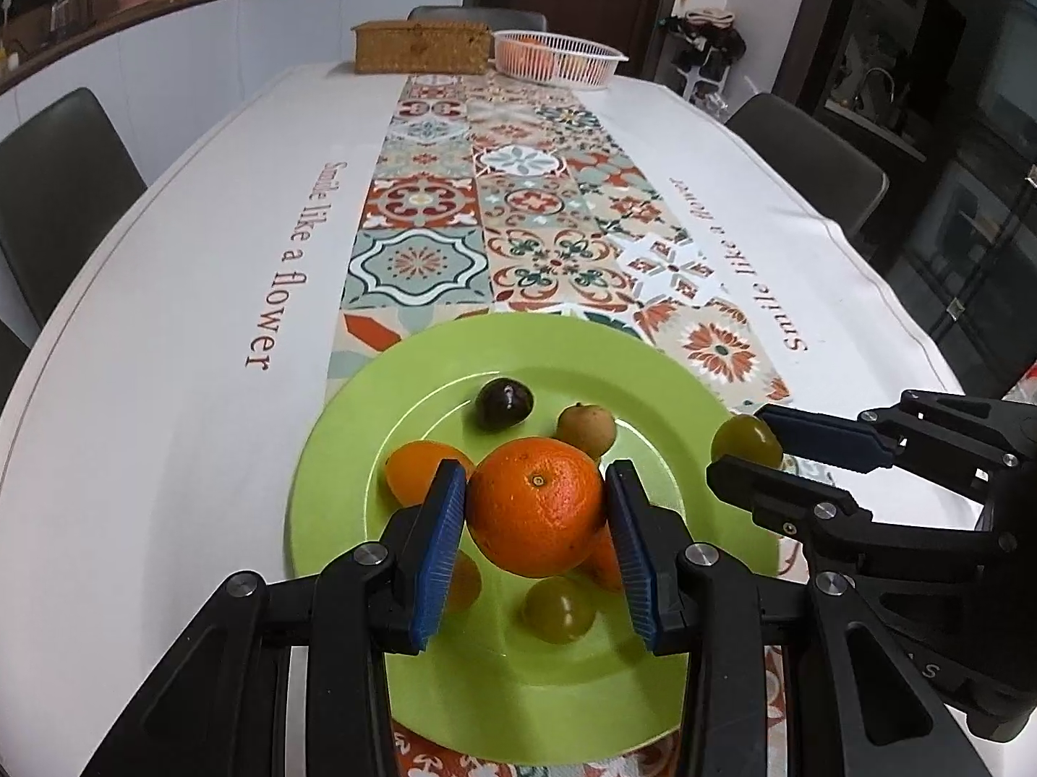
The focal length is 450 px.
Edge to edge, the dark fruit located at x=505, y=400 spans 27 millimetres.
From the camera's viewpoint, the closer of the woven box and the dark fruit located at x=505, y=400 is the dark fruit.
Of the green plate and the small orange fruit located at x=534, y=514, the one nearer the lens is the small orange fruit.
